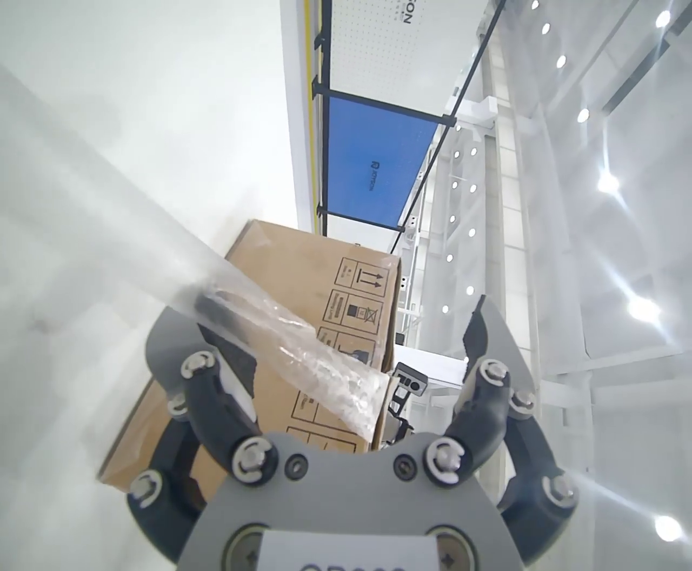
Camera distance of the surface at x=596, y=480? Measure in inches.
116.8in.
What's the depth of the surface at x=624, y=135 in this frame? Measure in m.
3.355m.
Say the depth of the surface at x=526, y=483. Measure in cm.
6.6cm.
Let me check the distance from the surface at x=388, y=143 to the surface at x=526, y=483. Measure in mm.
2545mm.
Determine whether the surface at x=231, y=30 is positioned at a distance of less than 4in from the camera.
No.
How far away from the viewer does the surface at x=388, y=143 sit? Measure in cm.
223.2cm.
